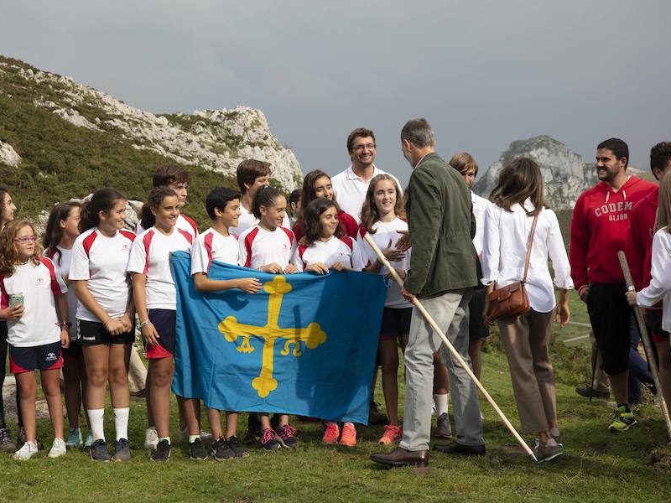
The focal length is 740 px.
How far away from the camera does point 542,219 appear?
693cm

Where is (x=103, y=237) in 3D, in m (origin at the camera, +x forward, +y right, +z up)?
(7.10, -2.23, 0.13)

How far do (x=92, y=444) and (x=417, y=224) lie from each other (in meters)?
3.69

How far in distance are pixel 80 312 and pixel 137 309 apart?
0.56m

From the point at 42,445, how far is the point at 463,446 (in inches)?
166

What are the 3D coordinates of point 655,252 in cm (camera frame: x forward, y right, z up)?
(584, 249, -1)

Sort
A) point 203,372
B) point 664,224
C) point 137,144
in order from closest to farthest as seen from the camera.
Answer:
1. point 664,224
2. point 203,372
3. point 137,144

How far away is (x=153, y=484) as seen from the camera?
6.04 meters

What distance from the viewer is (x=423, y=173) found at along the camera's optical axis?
6452mm

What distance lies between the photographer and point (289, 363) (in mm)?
7406

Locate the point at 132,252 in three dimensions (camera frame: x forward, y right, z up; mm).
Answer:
(6994, -1916, -12)

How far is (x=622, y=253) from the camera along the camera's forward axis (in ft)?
21.8

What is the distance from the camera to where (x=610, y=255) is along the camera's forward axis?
7537 millimetres

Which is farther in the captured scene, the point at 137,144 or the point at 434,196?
the point at 137,144

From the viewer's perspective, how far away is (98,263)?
22.9 ft

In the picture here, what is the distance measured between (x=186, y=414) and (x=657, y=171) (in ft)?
17.5

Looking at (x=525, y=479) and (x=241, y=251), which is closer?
(x=525, y=479)

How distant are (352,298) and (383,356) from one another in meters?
0.72

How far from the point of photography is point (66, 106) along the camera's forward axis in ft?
153

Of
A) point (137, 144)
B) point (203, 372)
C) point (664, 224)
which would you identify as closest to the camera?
point (664, 224)

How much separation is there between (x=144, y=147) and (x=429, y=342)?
140 ft

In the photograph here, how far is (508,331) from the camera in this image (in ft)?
22.6

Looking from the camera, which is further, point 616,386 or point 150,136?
point 150,136
